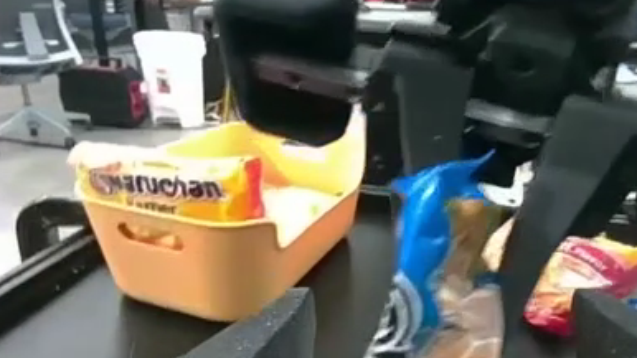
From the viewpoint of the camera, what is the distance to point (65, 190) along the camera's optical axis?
2738 mm

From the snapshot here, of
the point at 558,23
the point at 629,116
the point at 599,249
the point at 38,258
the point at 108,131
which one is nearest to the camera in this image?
the point at 629,116

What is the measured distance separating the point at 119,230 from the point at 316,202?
0.169 m

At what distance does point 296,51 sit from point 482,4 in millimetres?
59

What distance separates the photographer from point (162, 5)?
3936mm

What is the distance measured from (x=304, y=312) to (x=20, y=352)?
0.986 feet

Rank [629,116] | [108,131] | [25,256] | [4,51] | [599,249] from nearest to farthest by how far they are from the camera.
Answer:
[629,116], [599,249], [25,256], [4,51], [108,131]

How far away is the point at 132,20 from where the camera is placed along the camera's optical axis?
12.972 ft

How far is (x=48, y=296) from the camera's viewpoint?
1.271ft

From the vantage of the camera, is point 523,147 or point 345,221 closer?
point 523,147

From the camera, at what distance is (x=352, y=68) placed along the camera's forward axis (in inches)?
7.01

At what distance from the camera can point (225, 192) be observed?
30.4 centimetres

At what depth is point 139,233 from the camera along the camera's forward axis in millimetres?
336

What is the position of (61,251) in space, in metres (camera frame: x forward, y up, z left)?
(0.418, -0.054, 0.185)

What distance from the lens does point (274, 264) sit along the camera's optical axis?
0.337 meters

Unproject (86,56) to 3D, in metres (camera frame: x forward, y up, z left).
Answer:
(3.748, 0.777, 1.468)

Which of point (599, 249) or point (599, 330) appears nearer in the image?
point (599, 330)

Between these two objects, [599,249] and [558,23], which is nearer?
[558,23]

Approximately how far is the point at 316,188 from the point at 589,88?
34.0 centimetres

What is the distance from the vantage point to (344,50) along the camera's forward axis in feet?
0.570

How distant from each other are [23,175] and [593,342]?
3.178 m

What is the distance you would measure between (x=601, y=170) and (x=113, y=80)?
3.694 meters

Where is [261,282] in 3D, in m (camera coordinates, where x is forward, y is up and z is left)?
(0.337, -0.065, 0.034)
